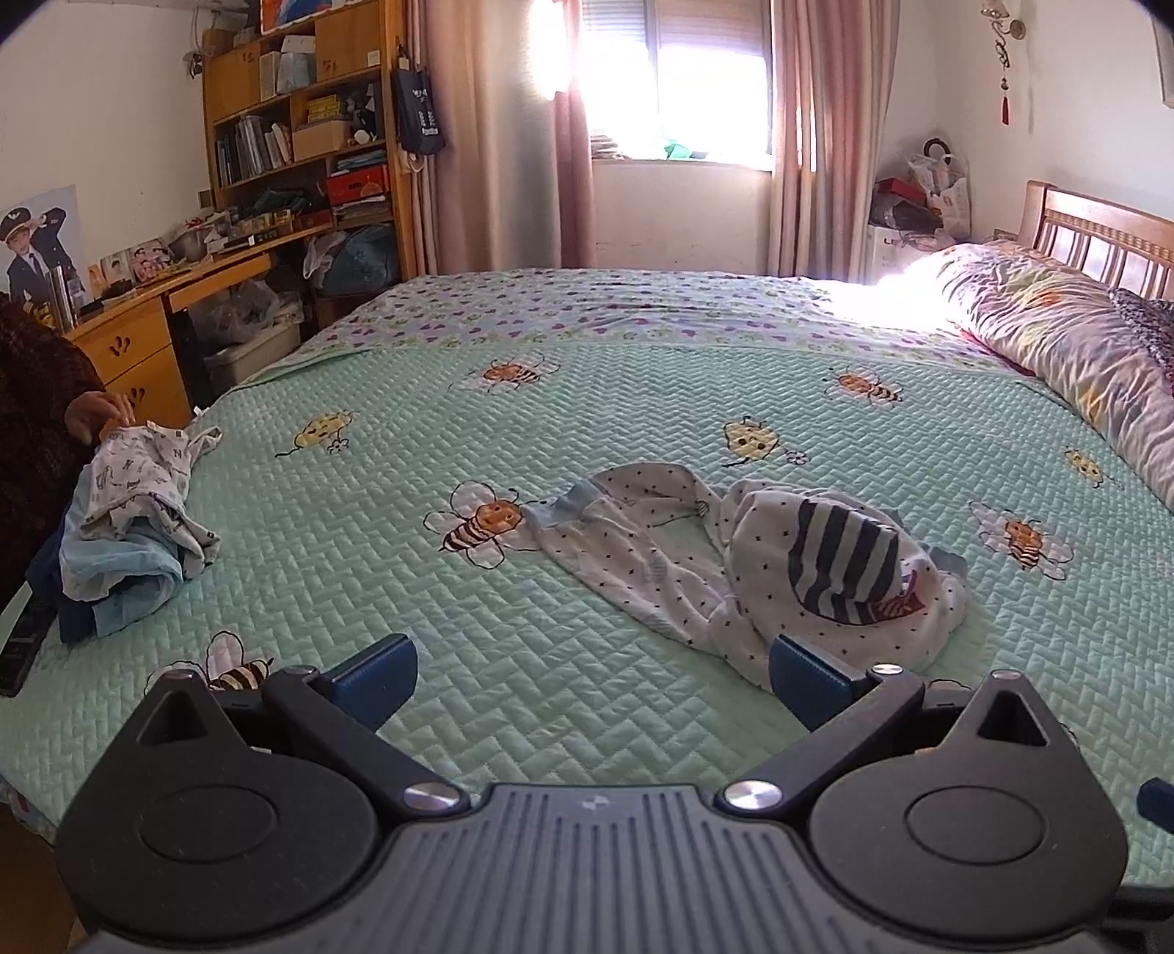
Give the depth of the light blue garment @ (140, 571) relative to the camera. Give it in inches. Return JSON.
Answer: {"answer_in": 15.4}
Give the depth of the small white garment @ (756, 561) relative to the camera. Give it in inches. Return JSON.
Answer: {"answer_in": 14.5}
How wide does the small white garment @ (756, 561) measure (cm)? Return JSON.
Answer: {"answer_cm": 13.4}
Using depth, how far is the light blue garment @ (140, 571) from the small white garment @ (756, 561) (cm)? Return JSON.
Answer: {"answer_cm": 54.9}
